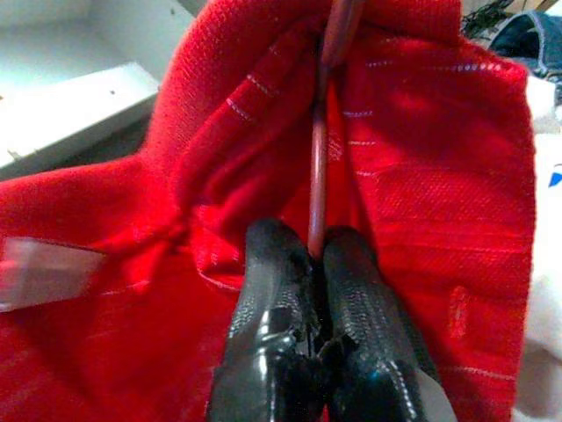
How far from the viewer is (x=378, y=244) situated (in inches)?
3.70

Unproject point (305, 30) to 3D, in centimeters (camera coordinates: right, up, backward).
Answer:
(0.6, 4.2, -8.5)

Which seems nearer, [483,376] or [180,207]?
[483,376]

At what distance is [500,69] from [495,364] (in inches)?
2.68

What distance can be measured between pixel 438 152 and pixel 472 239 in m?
0.022

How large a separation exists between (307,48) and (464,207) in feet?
0.178

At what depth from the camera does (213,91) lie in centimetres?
9.0

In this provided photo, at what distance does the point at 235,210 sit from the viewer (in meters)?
0.108

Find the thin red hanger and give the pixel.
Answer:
[317, 176]

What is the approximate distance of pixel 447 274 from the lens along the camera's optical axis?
8.7 cm

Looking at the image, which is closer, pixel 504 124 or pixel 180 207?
pixel 504 124

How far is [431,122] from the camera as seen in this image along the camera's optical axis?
0.281 ft

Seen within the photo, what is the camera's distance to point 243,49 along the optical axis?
0.277ft

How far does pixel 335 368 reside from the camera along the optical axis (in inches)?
2.33

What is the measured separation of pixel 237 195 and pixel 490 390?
3.21 inches

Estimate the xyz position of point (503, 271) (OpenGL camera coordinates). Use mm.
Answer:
(51, -15, -82)

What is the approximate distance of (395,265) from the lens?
9.1cm
